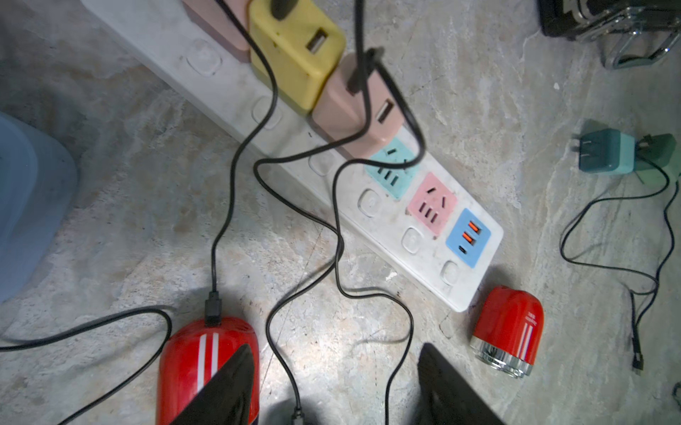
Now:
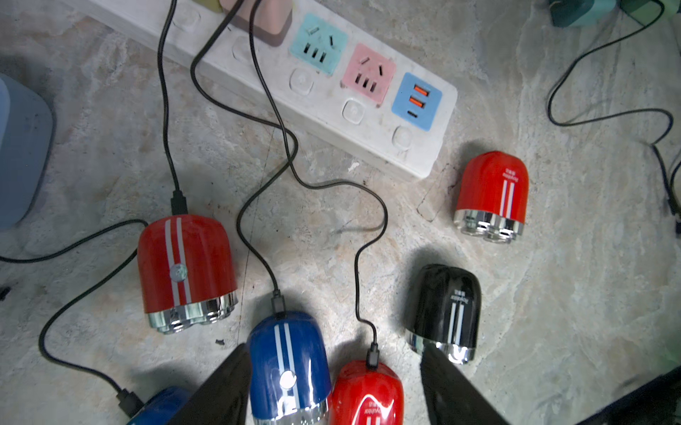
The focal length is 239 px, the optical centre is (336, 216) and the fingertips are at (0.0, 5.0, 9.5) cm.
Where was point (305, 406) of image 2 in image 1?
out of view
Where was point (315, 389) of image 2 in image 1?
out of view
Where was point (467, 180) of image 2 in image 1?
[491, 311]
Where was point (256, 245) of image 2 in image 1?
[282, 348]
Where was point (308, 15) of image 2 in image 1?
[392, 138]
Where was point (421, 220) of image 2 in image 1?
[441, 336]
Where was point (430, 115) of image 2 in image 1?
[477, 253]
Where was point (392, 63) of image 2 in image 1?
[455, 197]
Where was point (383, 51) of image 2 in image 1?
[449, 183]
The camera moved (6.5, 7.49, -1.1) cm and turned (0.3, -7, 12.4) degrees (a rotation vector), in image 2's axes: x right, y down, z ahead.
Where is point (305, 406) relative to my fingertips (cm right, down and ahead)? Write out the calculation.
Match in image 1: out of view, so can't triangulate
Depth ≈ 15.8 cm
Right of the camera ≈ -2.0 cm
Down from the camera ≈ 11.9 cm
Offset = (right, down, depth) - fingertips = (-2.0, 11.9, 15.8) - (0.0, 5.0, 9.5) = (-2.0, 6.9, 6.3) cm
Between the fingers? no
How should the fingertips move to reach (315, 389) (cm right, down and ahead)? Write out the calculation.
Match in image 1: out of view, so can't triangulate
Depth ≈ 16.2 cm
Right of the camera ≈ -1.4 cm
Down from the camera ≈ 11.0 cm
Offset = (right, down, depth) - fingertips = (-1.4, 11.0, 16.2) - (0.0, 5.0, 9.5) = (-1.4, 6.0, 6.7) cm
Between the fingers? no
